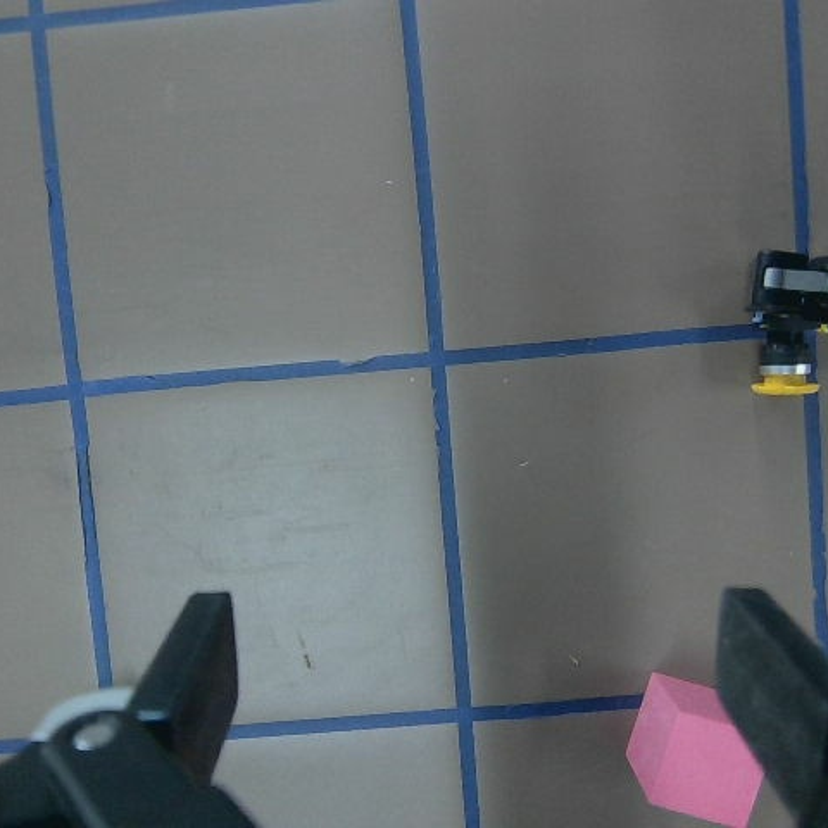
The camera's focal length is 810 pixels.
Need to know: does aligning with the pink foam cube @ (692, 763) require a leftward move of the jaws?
no
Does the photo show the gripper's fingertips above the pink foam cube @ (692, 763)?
yes
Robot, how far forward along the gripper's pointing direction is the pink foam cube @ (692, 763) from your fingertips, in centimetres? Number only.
27.9
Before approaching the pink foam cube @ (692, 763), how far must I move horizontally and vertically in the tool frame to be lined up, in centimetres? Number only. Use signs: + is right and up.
(14.5, -23.1)
